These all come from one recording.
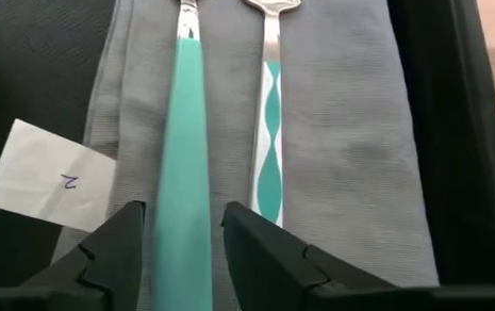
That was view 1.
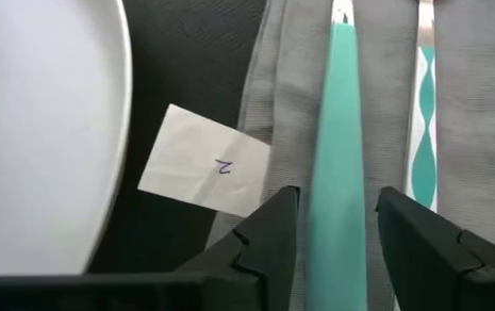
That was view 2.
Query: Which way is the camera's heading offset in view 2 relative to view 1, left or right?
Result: Left.
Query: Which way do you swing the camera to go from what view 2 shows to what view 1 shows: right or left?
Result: Right.
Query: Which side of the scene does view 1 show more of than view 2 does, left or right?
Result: Right.
